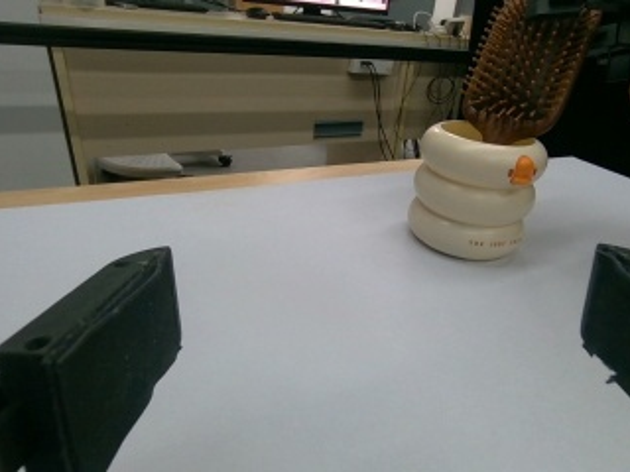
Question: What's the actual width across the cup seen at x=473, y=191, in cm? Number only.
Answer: 9.8

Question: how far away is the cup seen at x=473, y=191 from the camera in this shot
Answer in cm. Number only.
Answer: 33.3

